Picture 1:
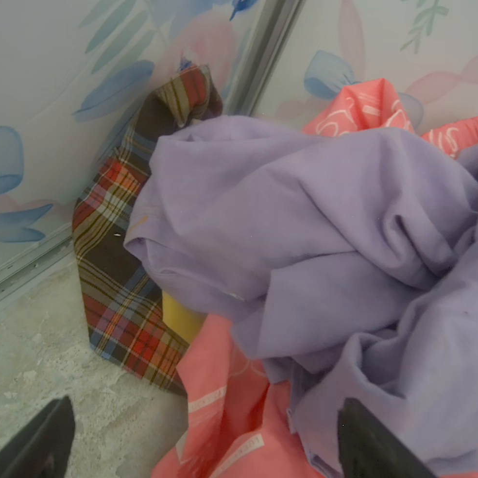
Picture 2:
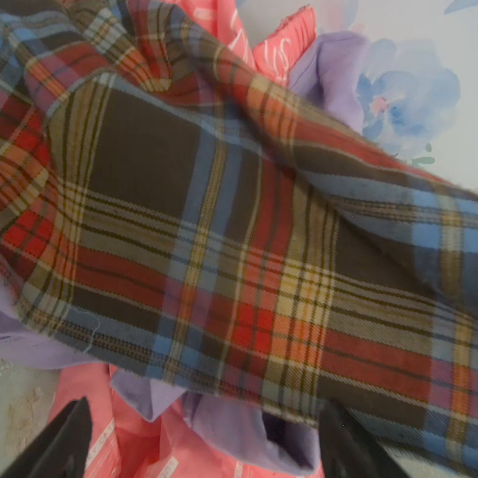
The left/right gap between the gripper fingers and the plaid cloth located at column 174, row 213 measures 0.4 inches left.
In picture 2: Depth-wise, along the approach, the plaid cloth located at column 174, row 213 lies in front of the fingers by 1.8 inches.
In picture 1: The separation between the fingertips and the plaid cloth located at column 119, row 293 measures 7.6 inches.
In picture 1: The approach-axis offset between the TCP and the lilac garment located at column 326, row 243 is 4.7 inches.
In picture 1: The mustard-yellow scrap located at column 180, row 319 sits 6.7 inches from the gripper's fingertips.
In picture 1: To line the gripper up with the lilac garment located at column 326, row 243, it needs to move 3.1 inches right.
